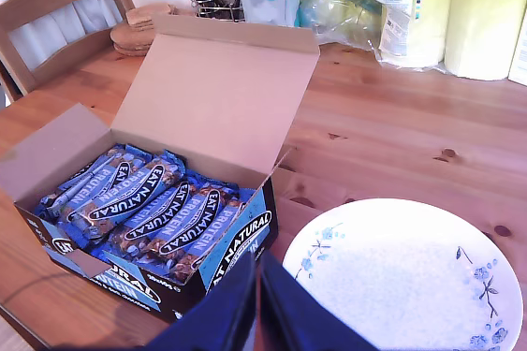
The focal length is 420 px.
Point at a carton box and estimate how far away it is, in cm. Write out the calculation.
Pixel: (213, 97)
Opposite edges: (63, 265), (315, 42)
Size in the image = √((315 - 63)² + (265 - 42)²) = 337 px
Real size ≈ 35.7 cm
Depth = focal length × real size / size in the image = 420 × 35.7 / 337 = 44.5 cm
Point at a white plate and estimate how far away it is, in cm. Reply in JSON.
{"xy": [401, 269], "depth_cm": 40.8}
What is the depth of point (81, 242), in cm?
42.3
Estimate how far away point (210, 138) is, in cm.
46.3
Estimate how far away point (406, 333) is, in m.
0.361
